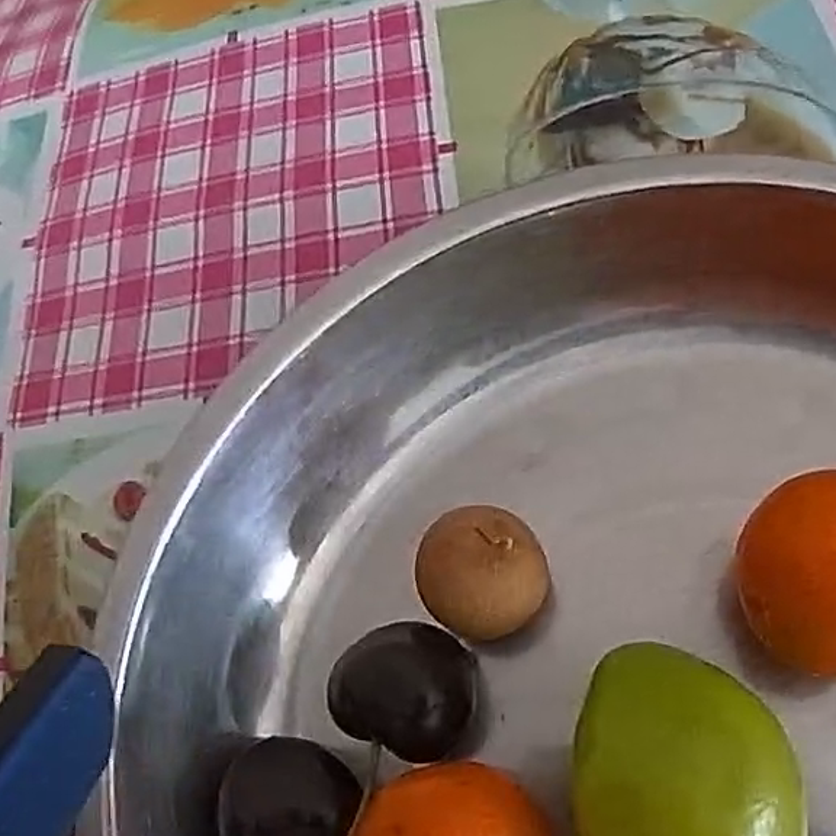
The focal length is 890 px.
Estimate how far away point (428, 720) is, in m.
0.152
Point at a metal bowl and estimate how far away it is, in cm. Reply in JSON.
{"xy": [607, 353], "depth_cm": 19.4}
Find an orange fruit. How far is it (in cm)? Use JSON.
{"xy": [825, 556], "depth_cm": 14.0}
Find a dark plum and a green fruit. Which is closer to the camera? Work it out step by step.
Dark plum: pixel (405, 687), depth ≈ 15.4 cm
Green fruit: pixel (688, 791), depth ≈ 12.6 cm
Compare the depths: 12.6 < 15.4
Closer to the camera: green fruit
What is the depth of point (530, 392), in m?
0.194
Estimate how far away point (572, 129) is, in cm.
22.8
